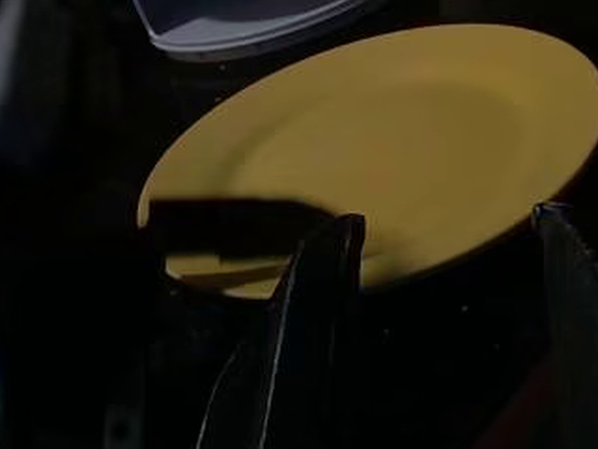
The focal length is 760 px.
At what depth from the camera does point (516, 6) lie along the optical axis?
452 millimetres

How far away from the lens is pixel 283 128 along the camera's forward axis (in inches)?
15.71

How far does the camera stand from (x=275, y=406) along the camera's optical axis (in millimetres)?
73

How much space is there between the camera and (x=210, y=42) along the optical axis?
1.780ft

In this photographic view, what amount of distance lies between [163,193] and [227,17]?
245 mm

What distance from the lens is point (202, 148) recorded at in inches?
15.19

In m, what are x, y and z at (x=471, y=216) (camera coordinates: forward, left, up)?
(0.281, -0.065, 0.003)

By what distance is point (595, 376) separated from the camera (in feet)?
0.263

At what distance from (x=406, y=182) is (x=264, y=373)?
0.253m

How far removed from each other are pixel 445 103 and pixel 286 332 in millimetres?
301

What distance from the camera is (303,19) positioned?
516 millimetres

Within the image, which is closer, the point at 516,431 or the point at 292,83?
the point at 516,431

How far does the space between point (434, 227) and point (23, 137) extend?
0.508 feet

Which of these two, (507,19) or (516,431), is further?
(507,19)

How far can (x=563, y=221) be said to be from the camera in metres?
0.097

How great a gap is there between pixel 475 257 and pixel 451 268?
0.034ft

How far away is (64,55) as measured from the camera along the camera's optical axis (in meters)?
0.196

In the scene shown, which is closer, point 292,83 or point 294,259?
point 294,259

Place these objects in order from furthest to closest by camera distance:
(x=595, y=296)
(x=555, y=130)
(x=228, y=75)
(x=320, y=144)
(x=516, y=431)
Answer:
(x=228, y=75) → (x=320, y=144) → (x=555, y=130) → (x=516, y=431) → (x=595, y=296)

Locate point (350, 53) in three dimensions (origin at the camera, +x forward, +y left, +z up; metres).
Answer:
(0.417, -0.028, 0.097)

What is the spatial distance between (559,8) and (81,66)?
1.074 ft

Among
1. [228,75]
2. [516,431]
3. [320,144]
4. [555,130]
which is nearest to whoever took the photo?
[516,431]

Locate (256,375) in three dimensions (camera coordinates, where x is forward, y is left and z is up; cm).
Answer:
(7.8, 0.4, -1.5)
